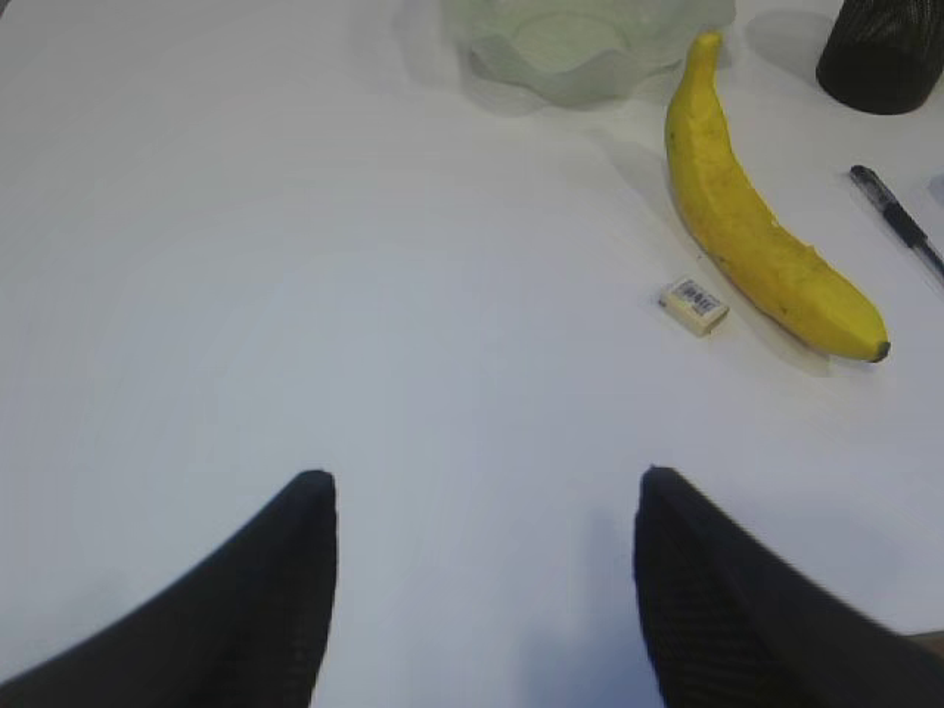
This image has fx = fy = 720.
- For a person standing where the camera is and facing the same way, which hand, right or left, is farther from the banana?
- left
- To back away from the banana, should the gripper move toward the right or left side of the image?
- left
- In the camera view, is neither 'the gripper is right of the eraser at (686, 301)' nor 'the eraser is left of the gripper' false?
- no
